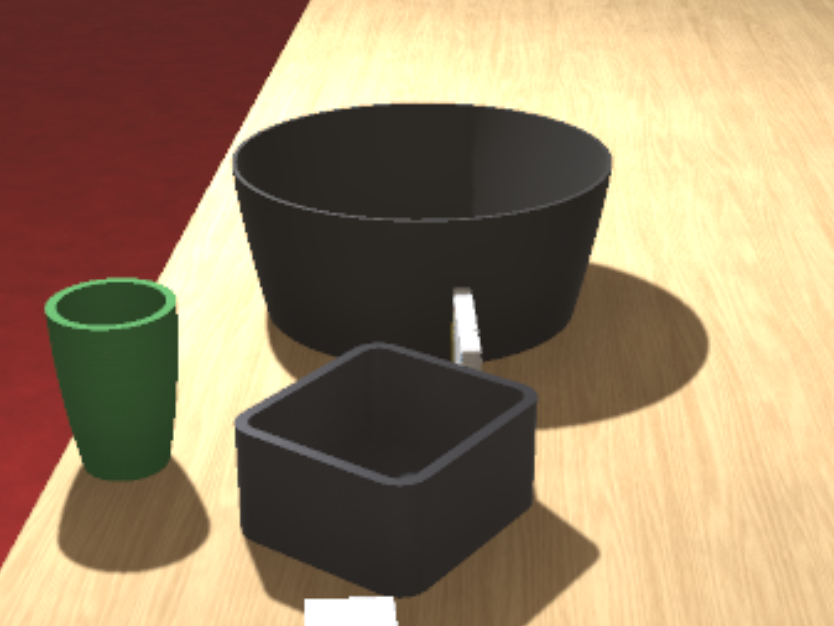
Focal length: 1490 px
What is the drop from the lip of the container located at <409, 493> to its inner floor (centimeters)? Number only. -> 4.5
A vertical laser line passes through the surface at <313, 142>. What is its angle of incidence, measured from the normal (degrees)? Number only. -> 82
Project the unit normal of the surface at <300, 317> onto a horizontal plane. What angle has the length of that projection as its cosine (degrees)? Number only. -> 13
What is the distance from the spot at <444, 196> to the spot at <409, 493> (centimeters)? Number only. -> 37.7
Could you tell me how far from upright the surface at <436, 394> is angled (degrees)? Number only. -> 0
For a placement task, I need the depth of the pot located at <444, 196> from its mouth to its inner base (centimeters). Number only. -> 8.0
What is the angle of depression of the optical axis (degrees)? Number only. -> 24
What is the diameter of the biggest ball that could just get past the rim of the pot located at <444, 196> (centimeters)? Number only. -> 19.6
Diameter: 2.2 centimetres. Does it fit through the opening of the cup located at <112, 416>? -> yes
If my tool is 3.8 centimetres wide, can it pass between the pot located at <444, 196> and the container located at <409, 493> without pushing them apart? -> yes
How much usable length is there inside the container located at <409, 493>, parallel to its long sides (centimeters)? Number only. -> 9.0
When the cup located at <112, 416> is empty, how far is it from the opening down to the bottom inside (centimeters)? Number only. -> 6.9
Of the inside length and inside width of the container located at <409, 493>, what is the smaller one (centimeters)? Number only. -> 8.1
